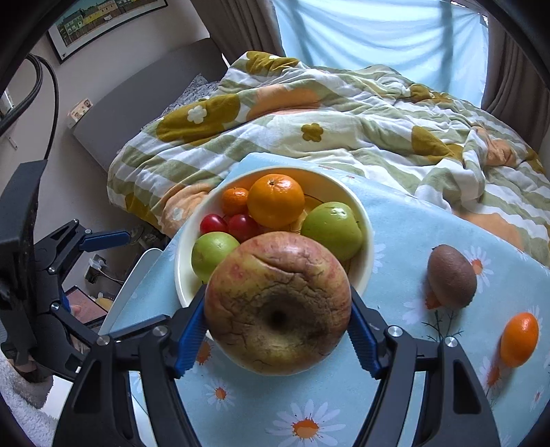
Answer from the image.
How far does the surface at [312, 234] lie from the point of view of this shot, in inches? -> 6.7 inches
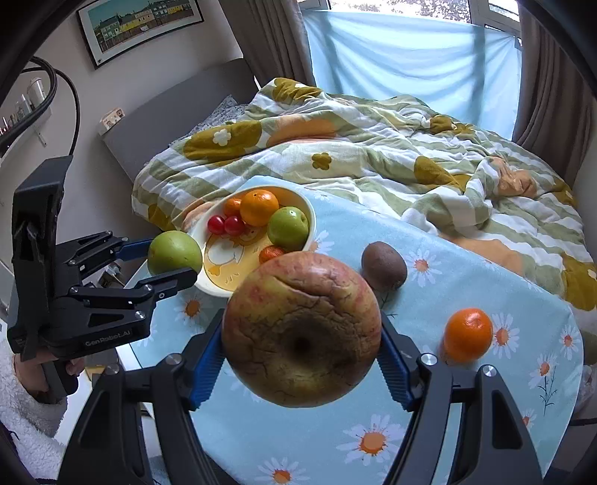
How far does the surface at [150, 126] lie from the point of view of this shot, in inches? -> 34.1 inches
